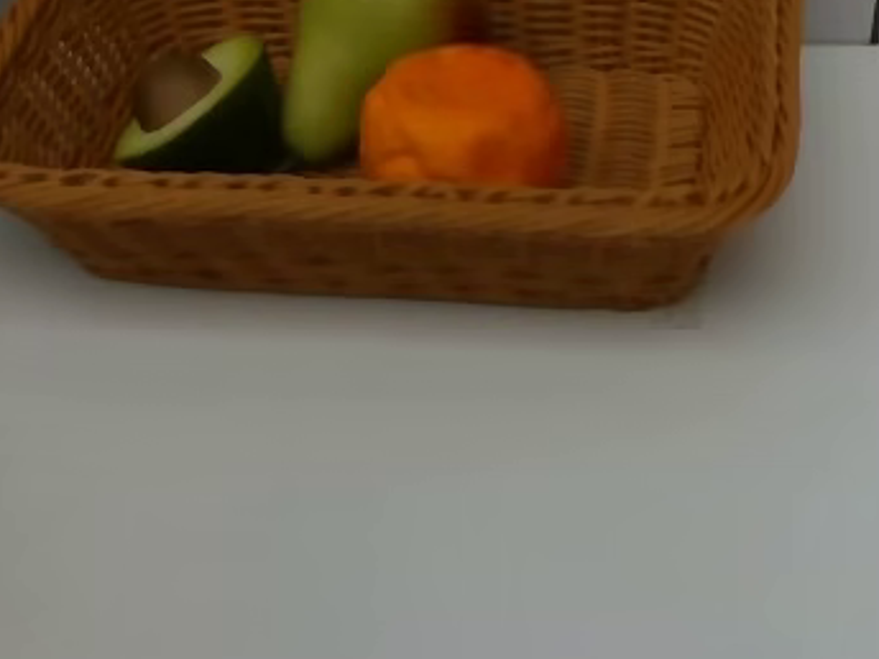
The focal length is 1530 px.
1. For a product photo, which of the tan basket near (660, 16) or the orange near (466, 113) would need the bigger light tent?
The tan basket.
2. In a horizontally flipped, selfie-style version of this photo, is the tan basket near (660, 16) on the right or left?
Left.
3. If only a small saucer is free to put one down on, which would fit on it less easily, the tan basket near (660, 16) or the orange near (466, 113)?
The tan basket.
